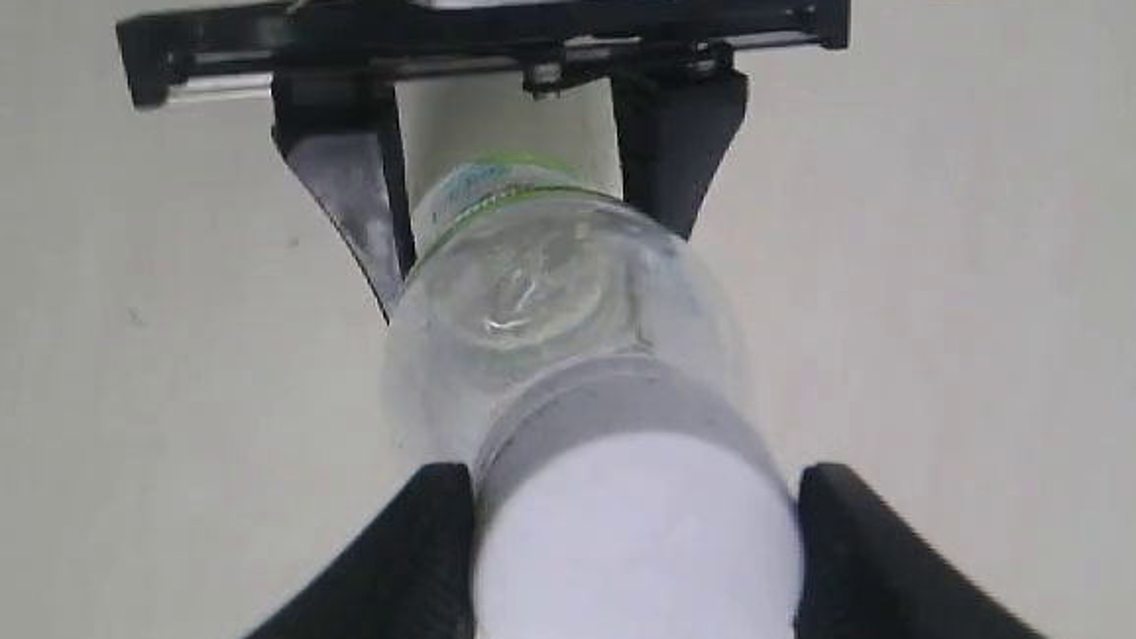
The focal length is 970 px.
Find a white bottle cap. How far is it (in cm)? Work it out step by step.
Location: (639, 571)
Opposite edges: (478, 540), (798, 540)
Size in the image = 798 − 478 = 320 px
Actual size ≈ 3.5 cm
Depth = focal length × actual size / size in the image = 970 × 3.5 / 320 = 10.6 cm
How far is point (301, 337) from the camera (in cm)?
32.5
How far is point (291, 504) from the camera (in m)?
0.33
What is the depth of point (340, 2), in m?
0.21
